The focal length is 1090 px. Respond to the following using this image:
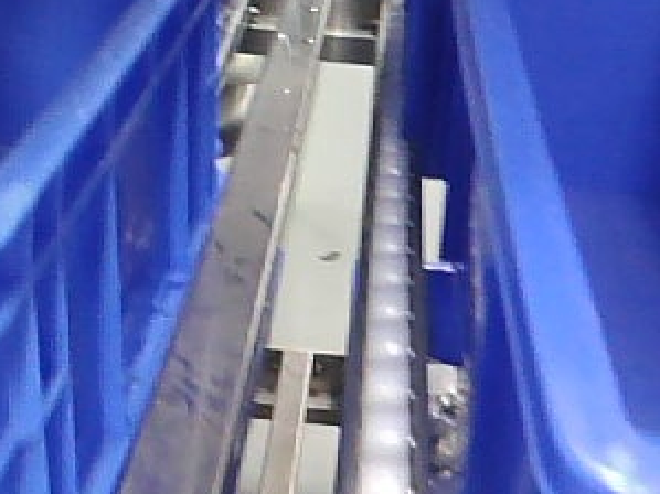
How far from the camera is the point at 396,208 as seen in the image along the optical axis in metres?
0.738

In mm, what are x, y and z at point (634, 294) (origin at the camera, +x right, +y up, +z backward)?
(157, -24, -567)

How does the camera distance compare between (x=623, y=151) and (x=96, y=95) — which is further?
(x=623, y=151)

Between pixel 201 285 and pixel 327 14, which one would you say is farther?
pixel 327 14

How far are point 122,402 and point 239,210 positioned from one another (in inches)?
8.75

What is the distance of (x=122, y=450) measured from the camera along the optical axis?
1.457 ft

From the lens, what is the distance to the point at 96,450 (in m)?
0.415

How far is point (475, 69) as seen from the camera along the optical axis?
371 millimetres

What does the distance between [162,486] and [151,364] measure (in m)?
0.088

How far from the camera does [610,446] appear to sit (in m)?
0.198

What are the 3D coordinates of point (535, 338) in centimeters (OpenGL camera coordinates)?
(4.3, -1.9, -22.9)

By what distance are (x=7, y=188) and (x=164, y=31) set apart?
6.89 inches

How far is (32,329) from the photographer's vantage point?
317mm

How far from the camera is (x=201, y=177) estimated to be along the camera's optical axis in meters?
0.608

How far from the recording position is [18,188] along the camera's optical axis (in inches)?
11.34

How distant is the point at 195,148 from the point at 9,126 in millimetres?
158

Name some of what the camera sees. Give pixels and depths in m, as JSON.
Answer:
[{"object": "steel roller rail", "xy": [378, 312], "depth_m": 0.624}]

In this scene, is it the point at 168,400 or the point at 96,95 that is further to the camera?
the point at 168,400
